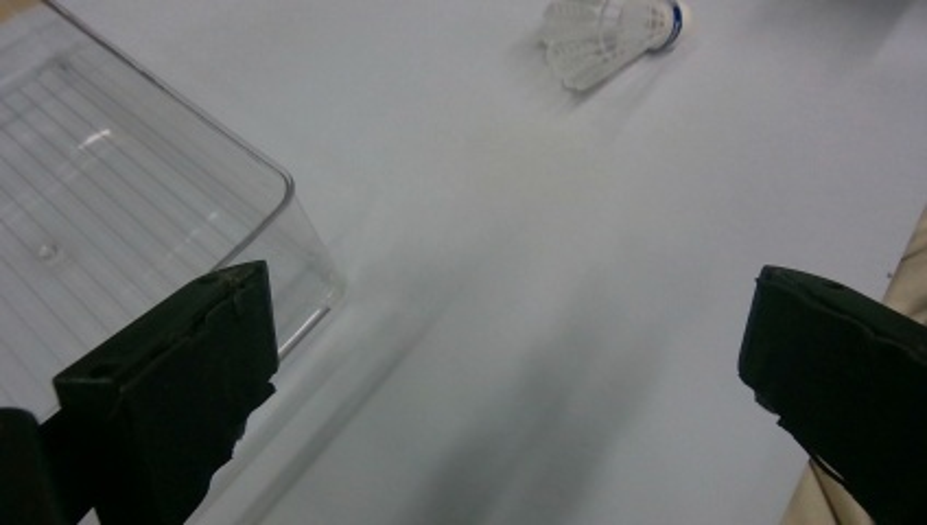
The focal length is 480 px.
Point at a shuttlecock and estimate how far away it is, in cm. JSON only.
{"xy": [606, 33], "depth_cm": 27.5}
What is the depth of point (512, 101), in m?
0.266
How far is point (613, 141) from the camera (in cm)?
25.2
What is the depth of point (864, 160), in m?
0.243
